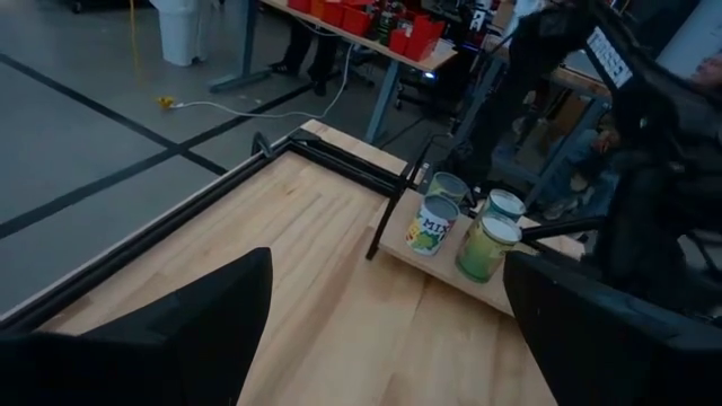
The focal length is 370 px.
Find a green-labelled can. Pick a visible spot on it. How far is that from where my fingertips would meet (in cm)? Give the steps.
Where the fingertips would meet: pixel (397, 270), depth ≈ 11.0 cm
Green-labelled can: pixel (494, 232), depth ≈ 56.7 cm
Ahead = object depth − fingertip depth = 56.7 − 11.0 = 45.7 cm
Right of the fingertips ≈ 19.4 cm
Down from the fingertips ≈ 2.2 cm
Distance = √(ahead² + right² + down²) = √(45.7² + 19.4² + 2.2²) = 49.7 cm
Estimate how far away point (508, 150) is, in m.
2.638
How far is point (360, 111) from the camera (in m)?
3.257
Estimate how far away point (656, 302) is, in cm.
34.1
